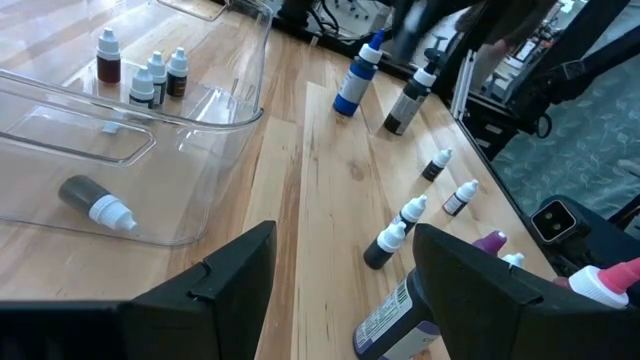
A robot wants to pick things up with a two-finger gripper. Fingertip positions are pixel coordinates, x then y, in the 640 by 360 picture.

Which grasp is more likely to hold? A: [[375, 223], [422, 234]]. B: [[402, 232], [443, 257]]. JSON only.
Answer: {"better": "A", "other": "finger_hits_object"}

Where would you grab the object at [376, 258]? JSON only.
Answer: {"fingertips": [[378, 217], [418, 242]]}

